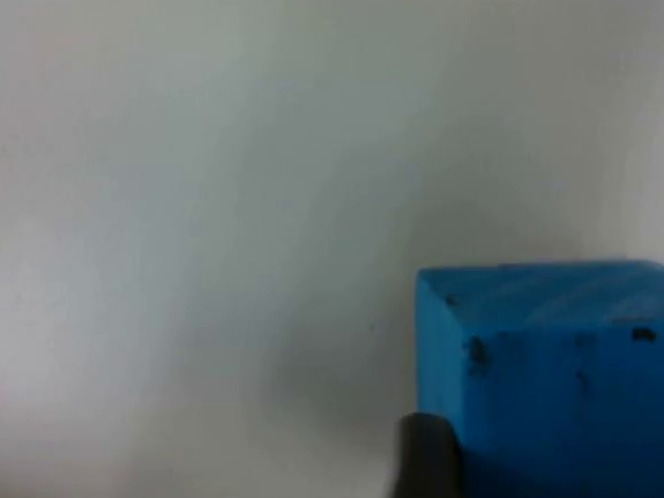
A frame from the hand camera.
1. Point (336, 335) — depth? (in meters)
Estimated at 0.179 m.
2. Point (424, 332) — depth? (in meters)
Estimated at 0.156 m.
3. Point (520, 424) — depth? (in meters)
Estimated at 0.103 m.
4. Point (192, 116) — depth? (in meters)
Estimated at 0.194 m.
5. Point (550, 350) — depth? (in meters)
Estimated at 0.104 m.
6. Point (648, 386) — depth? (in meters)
Estimated at 0.103 m.
